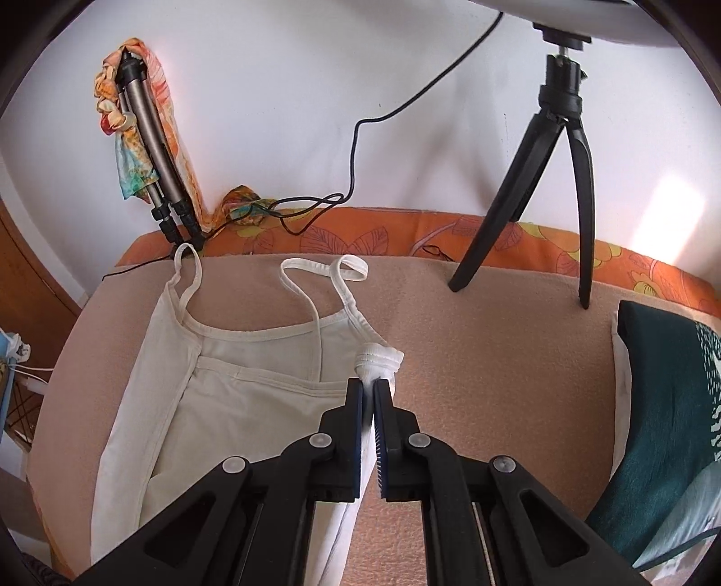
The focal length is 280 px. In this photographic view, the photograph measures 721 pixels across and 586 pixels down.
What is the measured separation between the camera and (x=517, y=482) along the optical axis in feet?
0.176

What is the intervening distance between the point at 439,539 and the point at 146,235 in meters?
0.659

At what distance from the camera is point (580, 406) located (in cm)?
14.1

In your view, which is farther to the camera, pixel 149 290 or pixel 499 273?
pixel 149 290

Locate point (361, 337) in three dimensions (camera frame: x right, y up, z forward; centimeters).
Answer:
(-0.2, -1.8, 20.3)

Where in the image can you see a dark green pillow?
(667, 428)

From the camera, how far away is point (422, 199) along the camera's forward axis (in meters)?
0.285

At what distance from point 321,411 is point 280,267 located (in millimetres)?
146

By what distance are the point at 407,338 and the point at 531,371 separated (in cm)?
9.5

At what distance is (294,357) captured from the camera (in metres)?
0.201

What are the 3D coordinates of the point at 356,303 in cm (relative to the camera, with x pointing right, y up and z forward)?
(-0.6, 0.7, 22.1)

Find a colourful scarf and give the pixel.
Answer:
(135, 135)

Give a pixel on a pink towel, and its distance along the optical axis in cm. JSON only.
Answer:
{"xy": [496, 361], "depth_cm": 17.6}

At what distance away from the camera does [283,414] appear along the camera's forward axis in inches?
6.84

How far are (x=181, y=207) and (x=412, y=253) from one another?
29.8 cm

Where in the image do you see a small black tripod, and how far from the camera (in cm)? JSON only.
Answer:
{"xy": [583, 188], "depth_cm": 13.1}

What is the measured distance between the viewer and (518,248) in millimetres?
240

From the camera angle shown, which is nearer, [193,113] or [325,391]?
[325,391]

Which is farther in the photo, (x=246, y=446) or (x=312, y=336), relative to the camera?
(x=312, y=336)

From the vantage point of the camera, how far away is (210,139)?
258 millimetres

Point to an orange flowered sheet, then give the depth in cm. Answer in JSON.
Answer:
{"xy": [361, 230], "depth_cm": 28.6}

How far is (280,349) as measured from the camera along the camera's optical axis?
20.6 cm
